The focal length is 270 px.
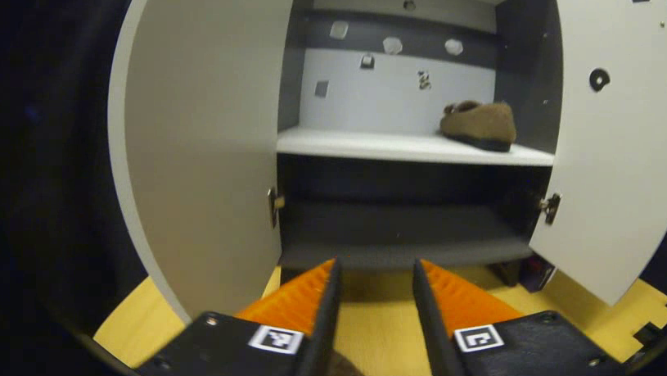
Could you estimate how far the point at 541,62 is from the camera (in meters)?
0.319

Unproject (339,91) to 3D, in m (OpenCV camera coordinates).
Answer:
(0.008, -0.249, 0.560)

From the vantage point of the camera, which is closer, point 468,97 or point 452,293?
point 452,293

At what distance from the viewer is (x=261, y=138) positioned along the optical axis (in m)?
0.286

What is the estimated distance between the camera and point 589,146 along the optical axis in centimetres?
23.5

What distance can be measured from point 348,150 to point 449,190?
38.3 centimetres

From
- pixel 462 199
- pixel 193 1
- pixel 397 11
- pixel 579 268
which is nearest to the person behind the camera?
pixel 193 1

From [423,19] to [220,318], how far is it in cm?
66.9

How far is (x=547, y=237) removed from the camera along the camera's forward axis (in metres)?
0.330

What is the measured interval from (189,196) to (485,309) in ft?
0.593

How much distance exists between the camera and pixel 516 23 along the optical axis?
14.08 inches

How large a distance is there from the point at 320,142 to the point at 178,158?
0.836 feet

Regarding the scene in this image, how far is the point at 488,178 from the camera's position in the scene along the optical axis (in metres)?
0.564

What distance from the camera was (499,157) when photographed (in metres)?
0.322

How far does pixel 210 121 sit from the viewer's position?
0.562 feet

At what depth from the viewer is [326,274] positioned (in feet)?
0.450

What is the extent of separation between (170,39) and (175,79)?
2.6 cm

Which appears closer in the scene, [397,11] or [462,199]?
[397,11]

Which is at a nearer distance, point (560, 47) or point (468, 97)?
point (560, 47)

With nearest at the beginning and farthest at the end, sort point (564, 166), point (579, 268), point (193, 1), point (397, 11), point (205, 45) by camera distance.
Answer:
point (193, 1) → point (205, 45) → point (579, 268) → point (564, 166) → point (397, 11)

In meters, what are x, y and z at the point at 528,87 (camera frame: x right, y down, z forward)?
(0.388, -0.220, 0.380)

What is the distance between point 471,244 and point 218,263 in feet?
1.320

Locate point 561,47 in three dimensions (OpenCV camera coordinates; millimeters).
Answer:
(379, -257, 251)
